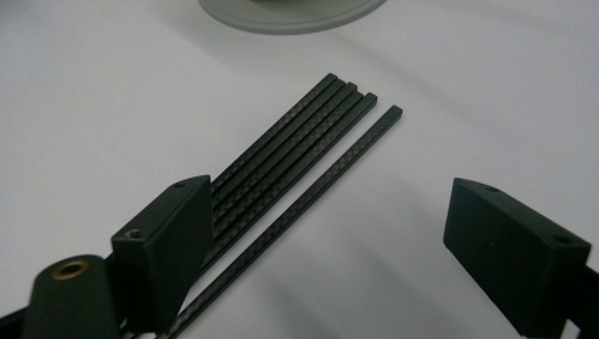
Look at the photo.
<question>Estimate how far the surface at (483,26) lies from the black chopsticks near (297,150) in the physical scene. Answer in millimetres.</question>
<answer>151 millimetres</answer>
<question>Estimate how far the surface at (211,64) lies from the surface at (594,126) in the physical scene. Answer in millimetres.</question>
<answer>211 millimetres</answer>
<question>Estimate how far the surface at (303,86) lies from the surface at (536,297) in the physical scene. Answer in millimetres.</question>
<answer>145 millimetres</answer>
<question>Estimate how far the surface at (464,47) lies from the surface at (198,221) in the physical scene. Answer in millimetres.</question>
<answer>187 millimetres</answer>
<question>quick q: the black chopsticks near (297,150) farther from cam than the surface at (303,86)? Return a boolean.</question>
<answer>False</answer>
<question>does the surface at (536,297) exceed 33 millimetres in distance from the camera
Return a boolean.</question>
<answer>True</answer>
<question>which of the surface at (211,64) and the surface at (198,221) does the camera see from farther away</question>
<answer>The surface at (211,64)</answer>
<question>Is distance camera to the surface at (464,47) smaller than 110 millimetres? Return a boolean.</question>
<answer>False</answer>
